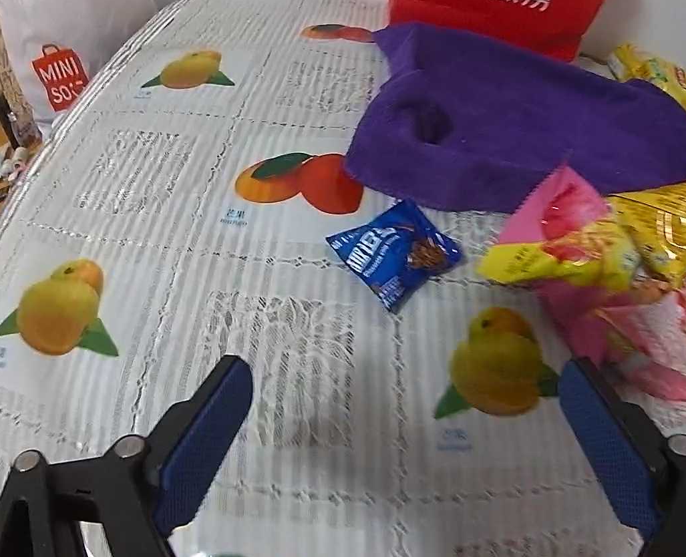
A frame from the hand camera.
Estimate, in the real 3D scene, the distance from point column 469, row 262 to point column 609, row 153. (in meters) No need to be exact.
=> 0.21m.
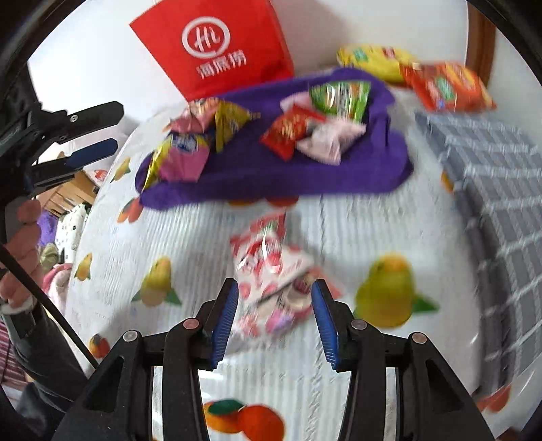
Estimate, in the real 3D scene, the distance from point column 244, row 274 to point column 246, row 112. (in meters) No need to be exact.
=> 0.23m.
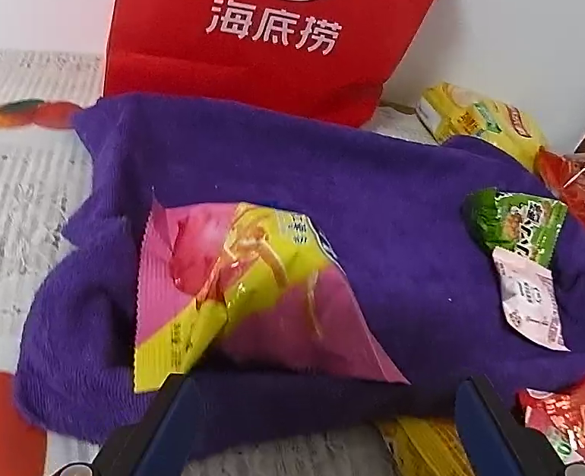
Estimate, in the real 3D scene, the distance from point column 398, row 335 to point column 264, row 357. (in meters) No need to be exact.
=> 0.10m.
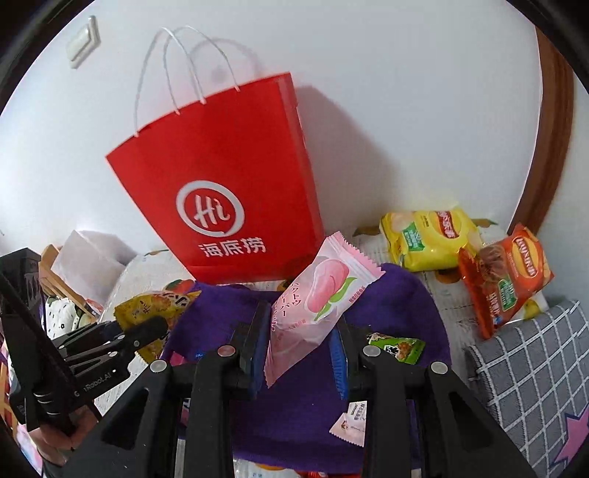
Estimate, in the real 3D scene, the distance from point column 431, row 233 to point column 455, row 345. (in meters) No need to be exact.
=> 0.16m.
